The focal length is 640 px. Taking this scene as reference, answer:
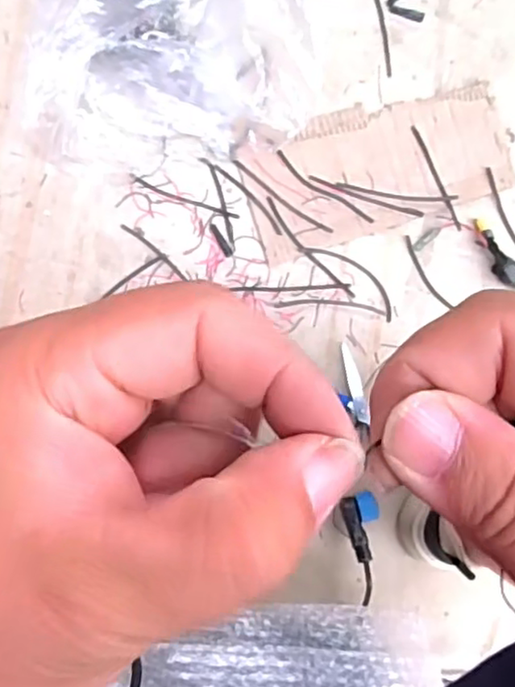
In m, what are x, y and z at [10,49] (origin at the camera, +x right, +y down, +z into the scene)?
(-0.255, -0.304, 0.668)

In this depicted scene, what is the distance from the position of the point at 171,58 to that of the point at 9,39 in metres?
0.180

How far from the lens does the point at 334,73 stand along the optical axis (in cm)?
71.4

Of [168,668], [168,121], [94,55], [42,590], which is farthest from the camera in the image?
[168,121]

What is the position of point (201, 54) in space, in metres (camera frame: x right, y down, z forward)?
(-0.058, -0.298, 0.666)

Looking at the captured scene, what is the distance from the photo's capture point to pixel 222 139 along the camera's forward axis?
676 mm

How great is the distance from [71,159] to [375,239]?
0.336m

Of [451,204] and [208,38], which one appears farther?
[451,204]

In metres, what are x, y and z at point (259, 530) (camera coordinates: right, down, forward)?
(0.000, 0.033, 0.111)

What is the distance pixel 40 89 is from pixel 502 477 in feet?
1.887

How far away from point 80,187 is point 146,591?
0.623 meters

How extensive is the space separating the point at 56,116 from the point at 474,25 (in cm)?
47.5

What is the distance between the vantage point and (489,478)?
4.76 inches

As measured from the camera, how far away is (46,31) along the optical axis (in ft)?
1.846

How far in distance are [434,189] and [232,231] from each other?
229 millimetres

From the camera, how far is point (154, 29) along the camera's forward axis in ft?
2.150

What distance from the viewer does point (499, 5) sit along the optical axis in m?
0.737

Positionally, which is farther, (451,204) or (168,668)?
(451,204)

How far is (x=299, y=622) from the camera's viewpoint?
52.1cm

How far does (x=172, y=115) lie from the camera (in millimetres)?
675

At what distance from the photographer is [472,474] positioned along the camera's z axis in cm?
12.2

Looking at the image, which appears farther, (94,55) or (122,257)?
(122,257)

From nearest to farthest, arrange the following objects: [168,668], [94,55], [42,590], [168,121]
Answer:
[42,590], [168,668], [94,55], [168,121]
